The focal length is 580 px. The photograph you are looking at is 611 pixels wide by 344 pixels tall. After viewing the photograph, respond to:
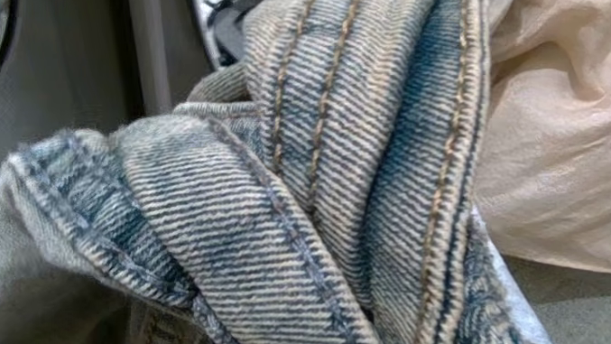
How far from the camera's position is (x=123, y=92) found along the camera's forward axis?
64.2cm

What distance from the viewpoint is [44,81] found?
1.993 ft

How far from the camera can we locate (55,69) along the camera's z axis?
597 mm

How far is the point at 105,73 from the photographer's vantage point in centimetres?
61.6

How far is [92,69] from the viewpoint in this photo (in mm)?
609

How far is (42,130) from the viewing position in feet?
2.139

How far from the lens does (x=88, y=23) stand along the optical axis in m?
0.572

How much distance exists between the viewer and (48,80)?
1.993ft
